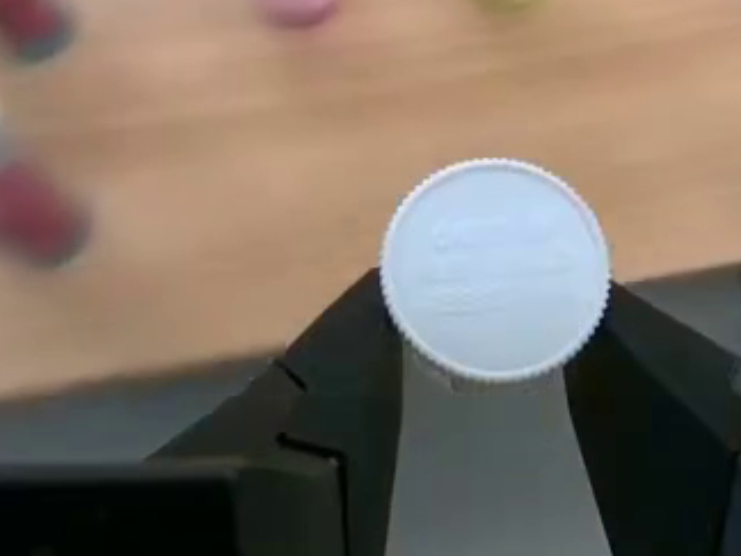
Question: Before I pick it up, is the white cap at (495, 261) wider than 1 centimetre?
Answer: yes

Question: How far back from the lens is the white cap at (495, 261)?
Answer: 3.3 inches

